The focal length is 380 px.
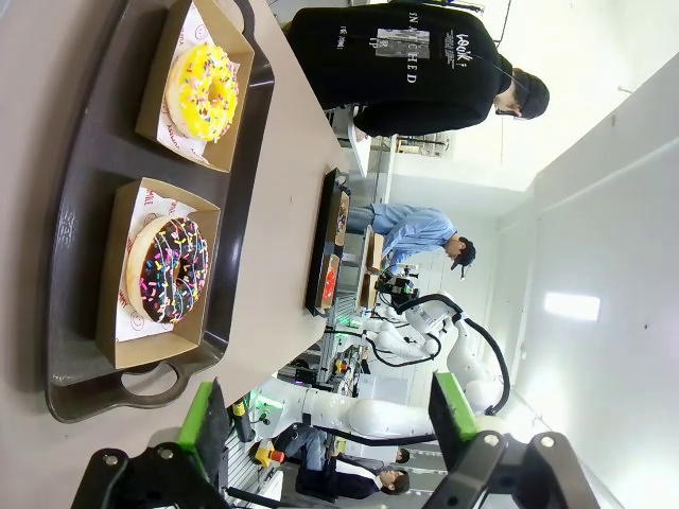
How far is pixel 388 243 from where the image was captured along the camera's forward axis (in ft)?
8.922

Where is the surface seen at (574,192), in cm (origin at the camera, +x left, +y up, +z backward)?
(-199.7, 56.9, -280.1)

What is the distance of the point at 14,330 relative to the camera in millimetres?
179

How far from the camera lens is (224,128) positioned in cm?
34.7

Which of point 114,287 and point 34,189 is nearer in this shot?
point 34,189

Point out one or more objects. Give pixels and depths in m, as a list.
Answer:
- purple donut [169, 271]: 0.291 m
- yellow donut [205, 86]: 0.297 m

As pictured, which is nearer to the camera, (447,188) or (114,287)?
(114,287)

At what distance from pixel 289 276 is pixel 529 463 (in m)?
0.712

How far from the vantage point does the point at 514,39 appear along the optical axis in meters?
3.057

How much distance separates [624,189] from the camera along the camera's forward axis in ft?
6.744

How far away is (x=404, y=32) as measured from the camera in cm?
84.7

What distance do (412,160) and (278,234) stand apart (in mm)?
3903

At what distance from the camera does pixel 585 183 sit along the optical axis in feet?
8.606

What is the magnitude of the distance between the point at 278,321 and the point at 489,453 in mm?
685

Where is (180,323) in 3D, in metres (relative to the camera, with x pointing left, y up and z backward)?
(0.159, -0.065, -0.361)

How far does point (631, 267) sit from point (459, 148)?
2772mm

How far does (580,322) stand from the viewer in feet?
7.927

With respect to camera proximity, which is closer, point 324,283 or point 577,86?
point 324,283
